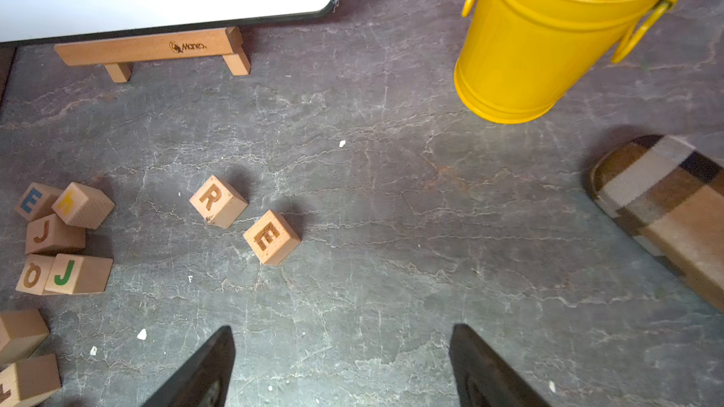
1. Hit the yellow bucket near (541, 32) sideways toward the farthest side edge of the frame. Which way is that, right or left?
left
2. If you stood beside the camera facing the same way as the lens, which side is the wooden stand near (114, 52) on, left or right?
left
3. Would turning the camera to the left make the wooden stand near (114, 52) drift toward the edge of the frame?
no
4. Which way should a virtual pan shift the view, left or right, so that the yellow bucket near (541, 32) drifts toward the centre?
right
